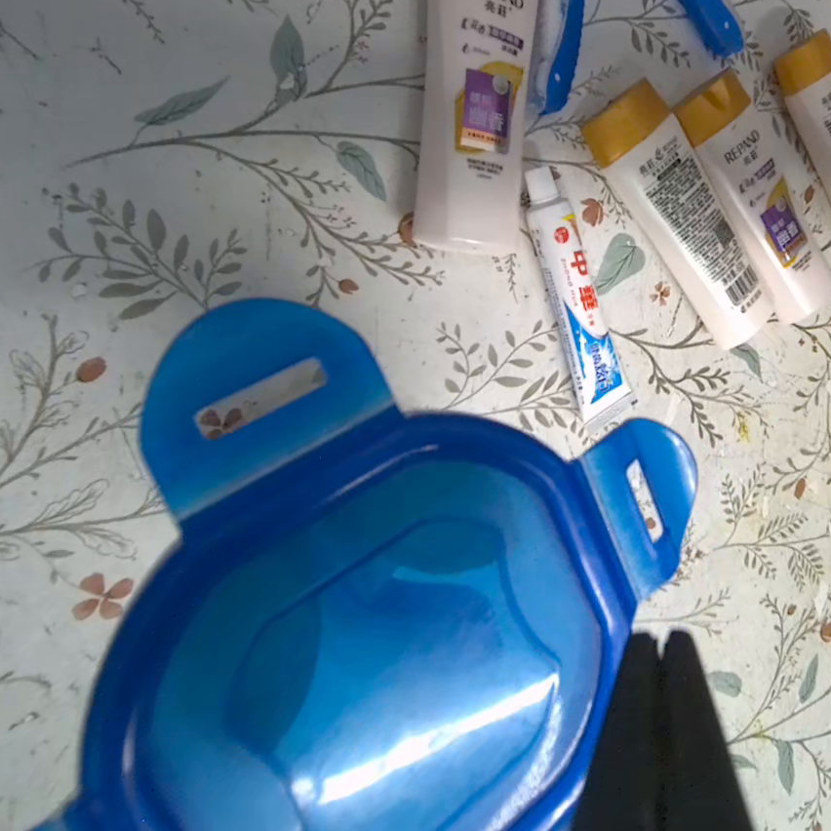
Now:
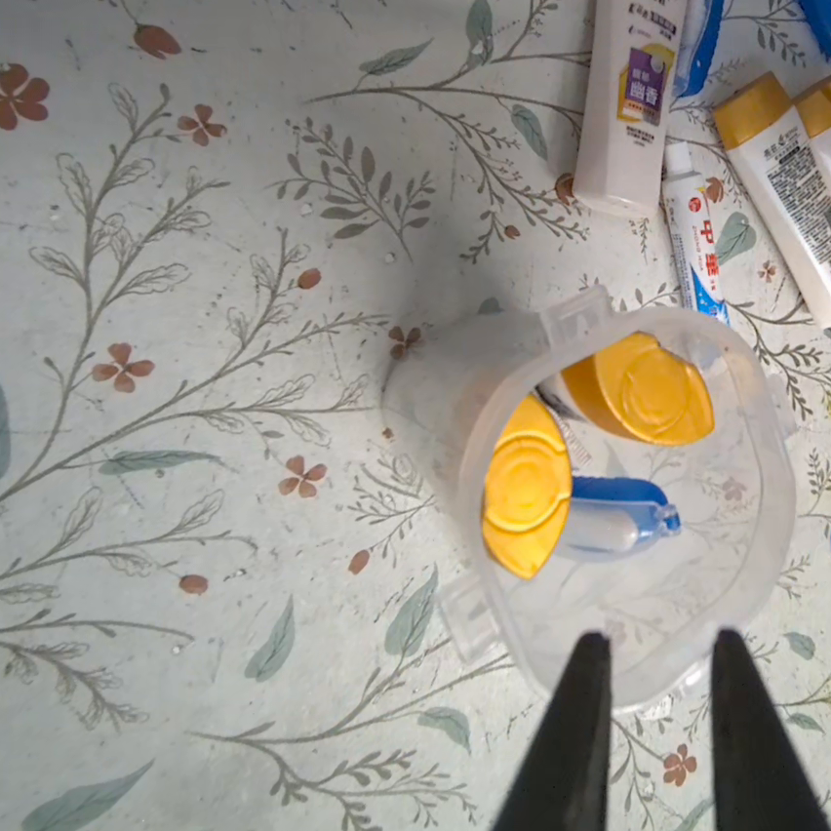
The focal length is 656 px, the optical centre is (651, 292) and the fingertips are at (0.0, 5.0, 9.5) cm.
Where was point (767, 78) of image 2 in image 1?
[641, 86]
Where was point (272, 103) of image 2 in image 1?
[22, 171]
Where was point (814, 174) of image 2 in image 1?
[700, 186]
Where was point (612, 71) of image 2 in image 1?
[446, 98]
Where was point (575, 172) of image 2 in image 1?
[416, 212]
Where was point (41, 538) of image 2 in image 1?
out of view
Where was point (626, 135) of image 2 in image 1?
[468, 168]
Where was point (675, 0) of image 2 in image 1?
[520, 9]
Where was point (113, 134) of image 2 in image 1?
out of view
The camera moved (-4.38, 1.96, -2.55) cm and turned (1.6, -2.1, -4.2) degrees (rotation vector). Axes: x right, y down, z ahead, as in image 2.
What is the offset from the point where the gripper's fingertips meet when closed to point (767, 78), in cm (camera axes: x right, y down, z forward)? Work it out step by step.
In image 1: (641, 86)
Lens distortion: small
With the camera's turn undone = (641, 86) rotated by (-1.6, 2.1, 4.2) degrees = (679, 107)
Shift in x = 679 - 767 = -88 px
Pixels from centre = 679 - 651 = 28 px
Depth = (focal length * move right - pixels from centre * move ahead) / shift = (656 * (-4.38) - 28 * (-2.55)) / (-88) = (-2873.28 - (-71.4)) / (-88) = -2801.88 / (-88) = 31.8 cm
Right of the camera: about 5.6 cm
Down from the camera: about -9.7 cm
From the fingertips = (right, down, depth) - fingertips = (5.6, -9.7, 31.8) - (0.0, 5.0, 9.5) = (5.6, -14.7, 22.3) cm
Is that point where the fingertips would close? no
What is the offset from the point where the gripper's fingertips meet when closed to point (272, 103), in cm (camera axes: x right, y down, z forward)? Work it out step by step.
In image 1: (22, 171)
Lens distortion: small
With the camera's turn undone = (22, 171) rotated by (-1.6, 2.1, 4.2) degrees = (79, 150)
Shift in x = 79 - 272 = -193 px
Pixels from centre = 79 - 651 = -572 px
Depth = (focal length * move right - pixels from centre * move ahead) / shift = (656 * (-4.38) - (-572) * (-2.55)) / (-193) = (-2873.28 - 1458.6) / (-193) = -4331.88 / (-193) = 22.4 cm
Right of the camera: about -13.0 cm
Down from the camera: about -6.0 cm
From the fingertips = (right, down, depth) - fingertips = (-13.0, -6.0, 22.4) - (0.0, 5.0, 9.5) = (-13.0, -11.0, 12.9) cm
Is that point where the fingertips would close? no
